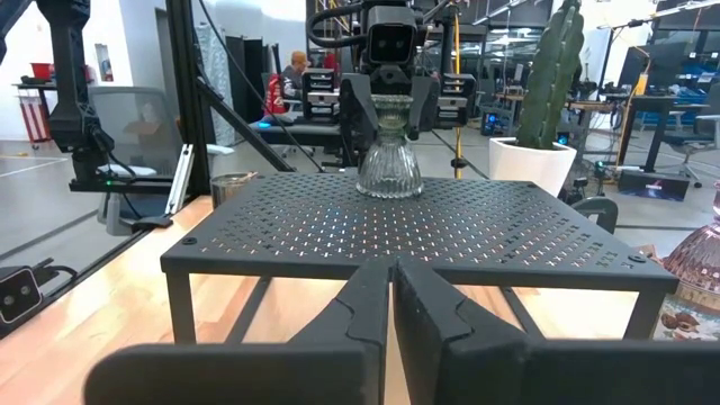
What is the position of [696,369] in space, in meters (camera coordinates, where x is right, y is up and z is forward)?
(0.033, -0.016, 0.036)

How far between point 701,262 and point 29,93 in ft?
21.65

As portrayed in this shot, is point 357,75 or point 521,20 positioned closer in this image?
point 357,75

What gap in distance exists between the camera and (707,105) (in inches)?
151.07

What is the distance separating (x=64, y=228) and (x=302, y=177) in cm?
294.2

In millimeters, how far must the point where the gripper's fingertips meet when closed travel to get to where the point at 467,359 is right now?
53

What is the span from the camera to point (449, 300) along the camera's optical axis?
73mm

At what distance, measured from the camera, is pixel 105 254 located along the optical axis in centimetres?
51.4

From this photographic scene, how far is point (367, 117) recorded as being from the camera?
1.116 feet

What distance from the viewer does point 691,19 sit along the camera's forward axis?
3660 millimetres

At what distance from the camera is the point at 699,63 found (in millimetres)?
3830

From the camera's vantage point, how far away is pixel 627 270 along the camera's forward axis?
0.743 feet

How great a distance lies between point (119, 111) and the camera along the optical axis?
1350mm

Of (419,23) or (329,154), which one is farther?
(329,154)

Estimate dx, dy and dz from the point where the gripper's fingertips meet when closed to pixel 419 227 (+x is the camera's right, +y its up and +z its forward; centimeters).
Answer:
(3.8, 0.0, 17.9)

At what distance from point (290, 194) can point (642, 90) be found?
4479 millimetres

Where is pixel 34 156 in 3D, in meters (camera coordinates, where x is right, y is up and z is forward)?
(-4.052, 0.597, 4.541)

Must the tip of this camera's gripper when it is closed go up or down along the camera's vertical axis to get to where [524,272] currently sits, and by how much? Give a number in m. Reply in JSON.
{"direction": "down", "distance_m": 0.023}

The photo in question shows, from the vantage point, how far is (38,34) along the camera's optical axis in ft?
15.22

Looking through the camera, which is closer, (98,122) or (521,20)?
(98,122)

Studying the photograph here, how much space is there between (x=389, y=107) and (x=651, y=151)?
4.75 metres

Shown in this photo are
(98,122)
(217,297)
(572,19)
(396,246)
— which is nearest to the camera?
(396,246)

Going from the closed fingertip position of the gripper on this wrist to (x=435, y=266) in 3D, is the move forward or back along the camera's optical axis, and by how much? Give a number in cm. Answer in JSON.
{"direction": "forward", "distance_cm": 11.9}

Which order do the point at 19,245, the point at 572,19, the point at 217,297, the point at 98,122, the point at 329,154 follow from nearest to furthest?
the point at 217,297
the point at 572,19
the point at 98,122
the point at 329,154
the point at 19,245

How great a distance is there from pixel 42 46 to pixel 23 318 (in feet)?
20.03

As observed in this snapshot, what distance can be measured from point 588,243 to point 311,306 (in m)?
0.28

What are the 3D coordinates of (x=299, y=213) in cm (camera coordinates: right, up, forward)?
(-4.9, -0.7, 31.0)
